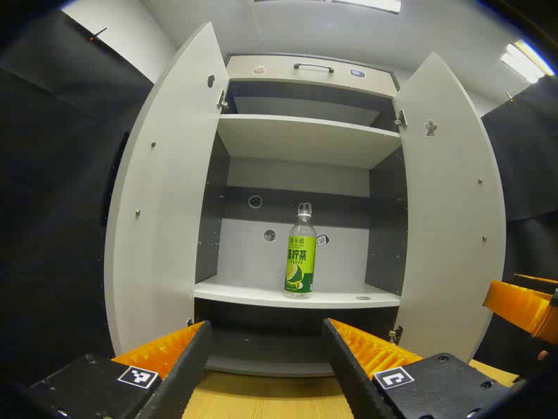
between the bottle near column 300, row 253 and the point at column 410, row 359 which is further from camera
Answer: the bottle near column 300, row 253
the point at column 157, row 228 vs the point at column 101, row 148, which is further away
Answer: the point at column 101, row 148
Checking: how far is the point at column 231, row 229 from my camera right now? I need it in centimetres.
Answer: 68.2 cm
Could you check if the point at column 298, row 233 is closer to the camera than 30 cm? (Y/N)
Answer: N
